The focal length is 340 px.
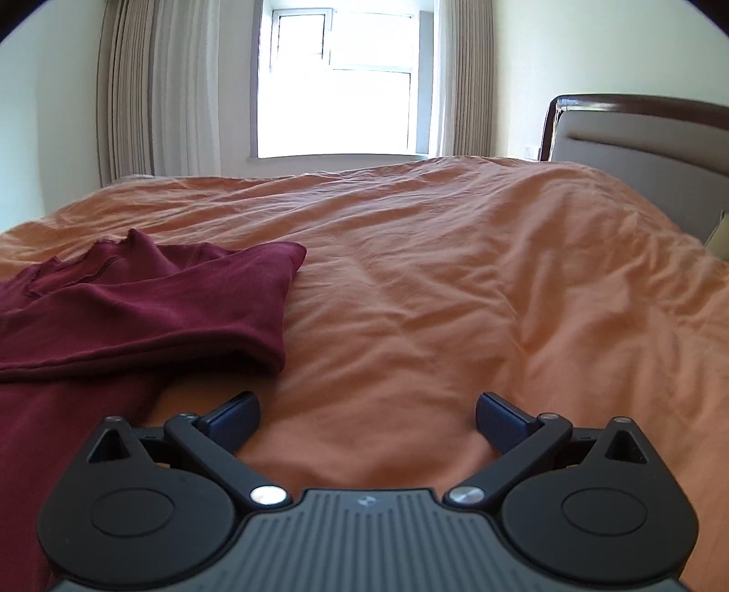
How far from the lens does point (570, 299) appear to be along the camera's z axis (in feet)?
0.755

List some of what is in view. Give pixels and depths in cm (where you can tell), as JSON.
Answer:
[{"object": "padded headboard", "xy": [638, 150]}, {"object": "orange cover", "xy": [456, 283], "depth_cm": 23.8}, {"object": "window", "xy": [337, 91]}]

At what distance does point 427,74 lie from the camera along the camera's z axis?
2.442 metres

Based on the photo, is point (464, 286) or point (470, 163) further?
point (470, 163)

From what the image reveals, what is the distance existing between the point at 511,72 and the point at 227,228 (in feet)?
8.189

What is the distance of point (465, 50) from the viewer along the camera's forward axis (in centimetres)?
193.9

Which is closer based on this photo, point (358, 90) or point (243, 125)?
point (243, 125)

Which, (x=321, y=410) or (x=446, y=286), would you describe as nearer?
(x=321, y=410)

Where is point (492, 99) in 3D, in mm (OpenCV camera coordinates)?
(989, -1739, 2150)

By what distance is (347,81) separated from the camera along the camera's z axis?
2509 mm

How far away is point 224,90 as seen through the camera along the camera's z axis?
2.027 meters

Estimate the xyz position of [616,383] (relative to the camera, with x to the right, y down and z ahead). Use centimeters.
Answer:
(13.3, 3.4, 14.4)

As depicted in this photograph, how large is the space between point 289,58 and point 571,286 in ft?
10.687

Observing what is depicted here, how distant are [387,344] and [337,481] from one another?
87 mm

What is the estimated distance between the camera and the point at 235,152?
2296 mm

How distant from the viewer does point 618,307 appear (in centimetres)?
20.8

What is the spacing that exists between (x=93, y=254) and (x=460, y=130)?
8.628 ft

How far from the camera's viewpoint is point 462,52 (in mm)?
1945
